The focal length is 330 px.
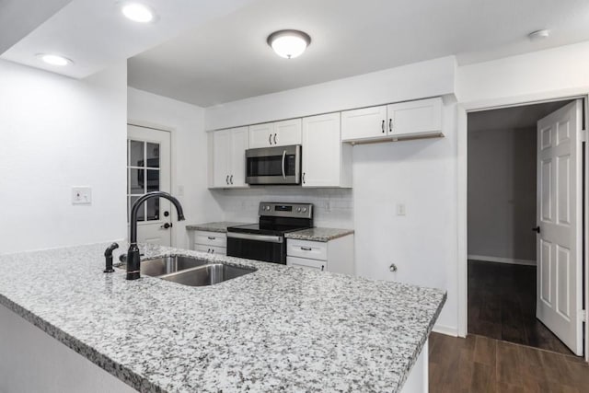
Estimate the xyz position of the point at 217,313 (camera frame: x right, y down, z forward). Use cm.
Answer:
(-23, 34, 96)

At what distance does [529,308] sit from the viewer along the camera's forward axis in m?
3.42

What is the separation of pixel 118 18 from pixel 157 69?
1.45 meters

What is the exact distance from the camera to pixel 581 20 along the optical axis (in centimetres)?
206

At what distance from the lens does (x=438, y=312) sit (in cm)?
101

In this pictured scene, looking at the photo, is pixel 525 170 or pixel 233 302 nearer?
pixel 233 302

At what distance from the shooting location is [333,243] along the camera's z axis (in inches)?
119

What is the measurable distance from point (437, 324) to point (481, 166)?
3895 mm

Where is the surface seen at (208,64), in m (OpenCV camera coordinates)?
(-0.72, -1.11, 2.76)

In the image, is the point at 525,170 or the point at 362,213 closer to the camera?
the point at 362,213

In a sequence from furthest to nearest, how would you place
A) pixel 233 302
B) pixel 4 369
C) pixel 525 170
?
1. pixel 525 170
2. pixel 4 369
3. pixel 233 302

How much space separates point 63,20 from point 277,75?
1.80 m

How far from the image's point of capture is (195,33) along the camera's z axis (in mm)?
2205

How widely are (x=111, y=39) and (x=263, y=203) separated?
8.25ft

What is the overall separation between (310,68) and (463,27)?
46.9 inches

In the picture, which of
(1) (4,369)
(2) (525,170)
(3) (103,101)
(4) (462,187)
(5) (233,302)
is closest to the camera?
(5) (233,302)

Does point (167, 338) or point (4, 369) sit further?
point (4, 369)

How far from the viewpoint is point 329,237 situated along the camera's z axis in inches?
116

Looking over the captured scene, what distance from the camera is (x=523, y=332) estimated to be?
2826mm

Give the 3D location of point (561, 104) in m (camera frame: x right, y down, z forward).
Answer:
(2.54, -0.87, 3.11)

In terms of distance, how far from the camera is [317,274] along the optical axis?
1.42 m

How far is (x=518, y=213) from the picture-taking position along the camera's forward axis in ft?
17.9

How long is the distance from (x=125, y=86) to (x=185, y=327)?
90.4 inches
